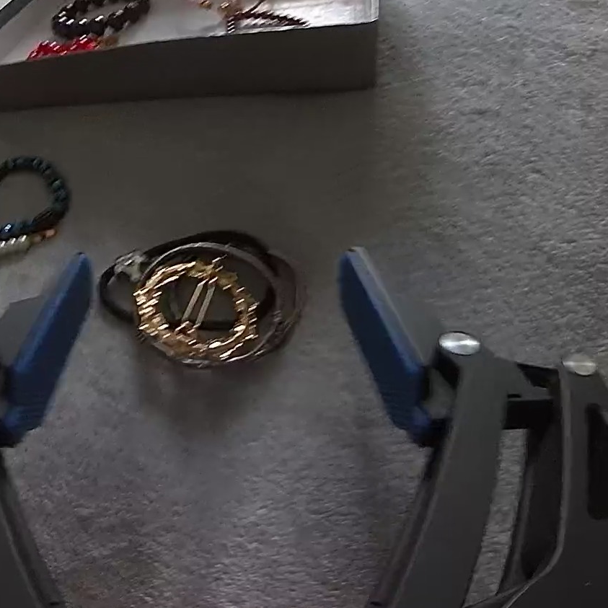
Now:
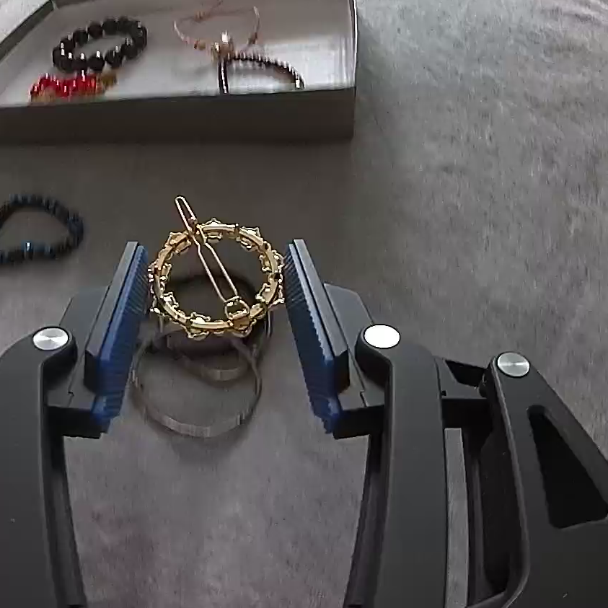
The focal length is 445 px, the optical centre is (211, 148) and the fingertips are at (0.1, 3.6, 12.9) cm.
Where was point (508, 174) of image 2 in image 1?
[546, 120]
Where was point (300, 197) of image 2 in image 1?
[321, 146]
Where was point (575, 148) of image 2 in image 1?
out of view
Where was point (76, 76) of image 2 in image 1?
[76, 40]
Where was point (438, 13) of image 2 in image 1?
out of view
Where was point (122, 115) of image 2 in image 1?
[123, 67]
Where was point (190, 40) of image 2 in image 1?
[195, 0]
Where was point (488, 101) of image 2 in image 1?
[516, 49]
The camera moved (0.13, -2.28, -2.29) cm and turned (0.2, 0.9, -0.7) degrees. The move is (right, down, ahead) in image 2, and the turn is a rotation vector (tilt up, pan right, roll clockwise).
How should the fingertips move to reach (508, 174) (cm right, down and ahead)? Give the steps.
Same point in image 1: (546, 120)
Lens distortion: too large to triangulate
Depth by eye ≈ 17.7 cm
Right of the camera ≈ 14.1 cm
Down from the camera ≈ 1.3 cm
Offset = (right, down, depth) − fingertips = (14.1, 1.3, 17.7) − (0.1, 3.6, 12.9) = (14.0, -2.3, 4.8) cm
Between the fingers? no
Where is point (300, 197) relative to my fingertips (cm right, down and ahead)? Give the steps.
Same point in image 1: (321, 146)
Lens distortion: small
With the camera's turn undone = (321, 146) rotated by (-0.2, -0.9, 0.7) degrees = (314, 149)
Parallax in y = 149 − 197 = -48 px
Pixels from centre = 149 − 148 = 1 px
Depth = (focal length × move down − pixels from centre × move ahead) ÷ parallax = (445 × (-2.28) − 1 × (-2.29)) ÷ (-48) = (-1014.6 − (-2.29)) ÷ (-48) = -1012.31 ÷ (-48) = 21.1 cm
Right of the camera = (x − centre x) × depth ÷ focal length = (300 − 211) × 21.1 ÷ 445 = 4.2 cm
Down from the camera = (y − centre y) × depth ÷ focal length = (197 − 148) × 21.1 ÷ 445 = 2.3 cm
Offset = (right, down, depth) − fingertips = (4.2, 2.3, 21.1) − (0.1, 3.6, 12.9) = (4.1, -1.3, 8.2) cm
Between the fingers? no
